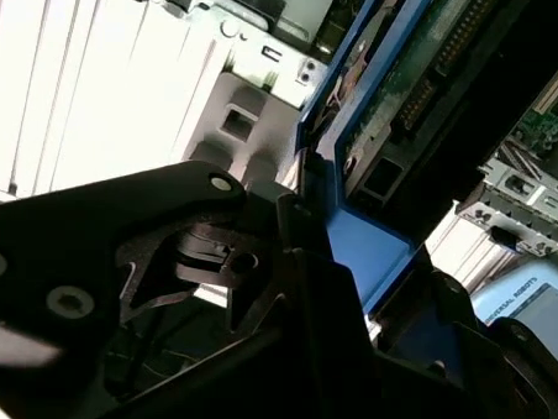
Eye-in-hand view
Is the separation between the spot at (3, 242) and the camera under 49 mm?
No.
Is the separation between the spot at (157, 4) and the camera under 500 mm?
Yes.
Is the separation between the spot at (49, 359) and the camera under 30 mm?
No.
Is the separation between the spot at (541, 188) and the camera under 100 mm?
No.
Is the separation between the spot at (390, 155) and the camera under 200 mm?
Yes.
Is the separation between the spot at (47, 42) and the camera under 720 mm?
Yes.
